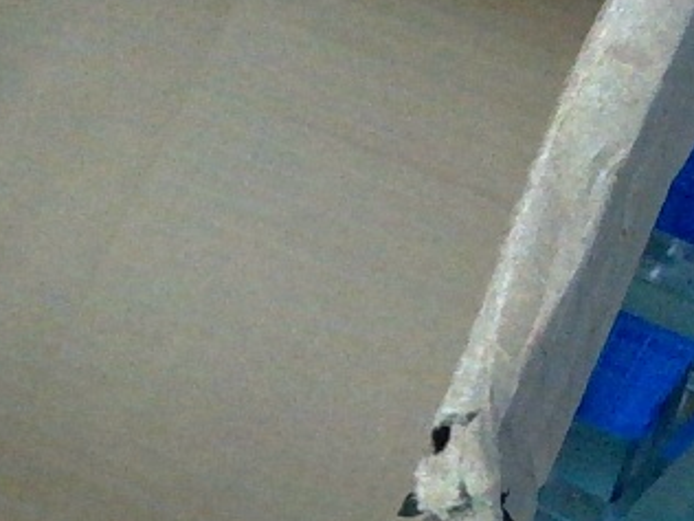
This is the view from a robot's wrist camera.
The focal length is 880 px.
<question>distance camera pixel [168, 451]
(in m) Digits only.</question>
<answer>0.268</answer>
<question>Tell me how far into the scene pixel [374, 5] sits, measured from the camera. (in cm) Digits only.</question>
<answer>31.2</answer>
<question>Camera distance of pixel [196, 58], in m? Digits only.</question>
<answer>0.313</answer>
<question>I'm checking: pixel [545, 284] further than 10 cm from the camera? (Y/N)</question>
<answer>N</answer>
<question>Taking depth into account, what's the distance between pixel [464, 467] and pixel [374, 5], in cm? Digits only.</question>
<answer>25.5</answer>
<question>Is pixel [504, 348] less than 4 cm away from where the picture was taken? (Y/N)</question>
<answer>N</answer>
